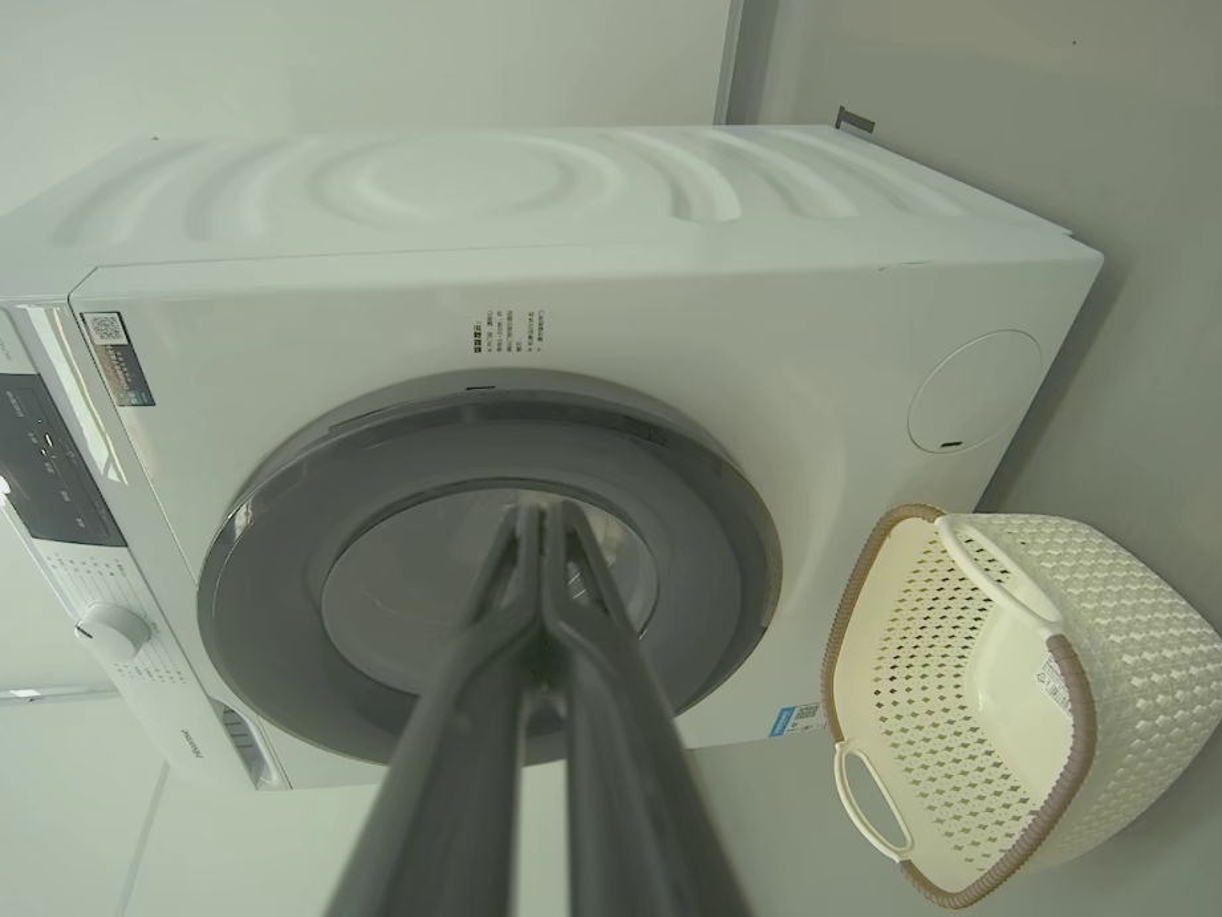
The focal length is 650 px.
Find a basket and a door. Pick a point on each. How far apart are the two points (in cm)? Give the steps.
Basket: at (1143, 653), depth ≈ 37.7 cm
Door: at (260, 585), depth ≈ 48.1 cm
Difference in the image plane ≈ 57.0 cm
Depth difference = 48.1 - 37.7 = 10.4 cm
Straight-line distance = √(difference in the image plane² + depth difference²) = √(57.0² + 10.4²) = 57.9 cm
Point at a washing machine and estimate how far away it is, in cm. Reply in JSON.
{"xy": [499, 201], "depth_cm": 48.7}
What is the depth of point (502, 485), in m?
0.455
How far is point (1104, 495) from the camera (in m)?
0.473
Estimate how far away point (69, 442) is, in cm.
41.9
